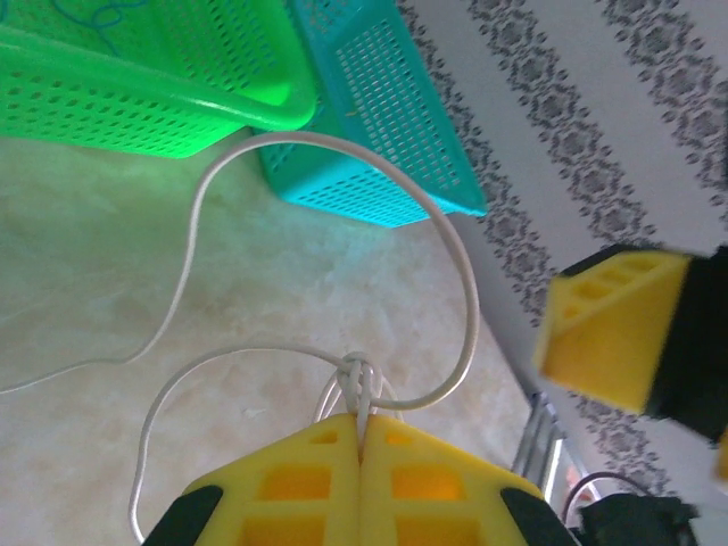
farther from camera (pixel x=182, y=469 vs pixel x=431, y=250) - pixel x=431, y=250
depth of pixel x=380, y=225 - 50.9cm
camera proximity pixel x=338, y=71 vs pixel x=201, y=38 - pixel x=201, y=38
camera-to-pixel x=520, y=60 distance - 62.3cm
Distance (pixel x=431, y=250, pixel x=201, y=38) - 37.5cm
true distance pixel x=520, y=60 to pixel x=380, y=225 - 33.8cm
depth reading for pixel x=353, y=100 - 57.2cm
